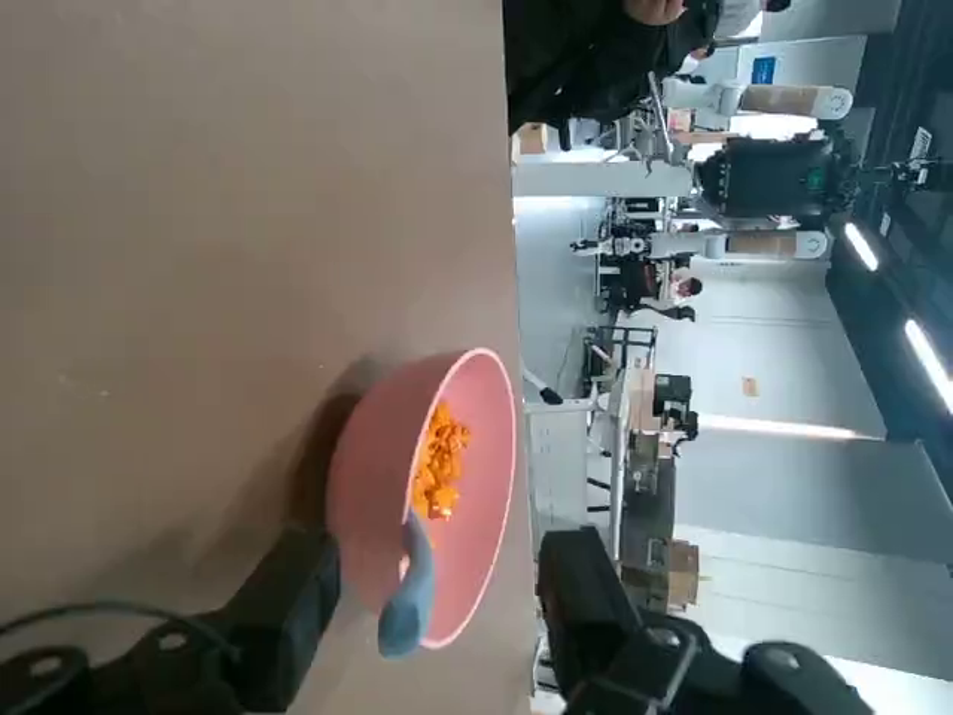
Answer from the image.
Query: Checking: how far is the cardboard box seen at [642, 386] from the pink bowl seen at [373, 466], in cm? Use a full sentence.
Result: The direct distance between the cardboard box seen at [642, 386] and the pink bowl seen at [373, 466] works out to 253 cm.
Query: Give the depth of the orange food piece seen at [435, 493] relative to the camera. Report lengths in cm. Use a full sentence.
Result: The orange food piece seen at [435, 493] sits 31 cm from the camera.
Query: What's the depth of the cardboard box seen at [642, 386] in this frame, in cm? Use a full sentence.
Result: The scene depth at the cardboard box seen at [642, 386] is 262 cm.
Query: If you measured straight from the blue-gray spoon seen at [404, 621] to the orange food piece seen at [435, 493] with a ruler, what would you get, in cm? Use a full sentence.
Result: From the blue-gray spoon seen at [404, 621] to the orange food piece seen at [435, 493] it is 17 cm.
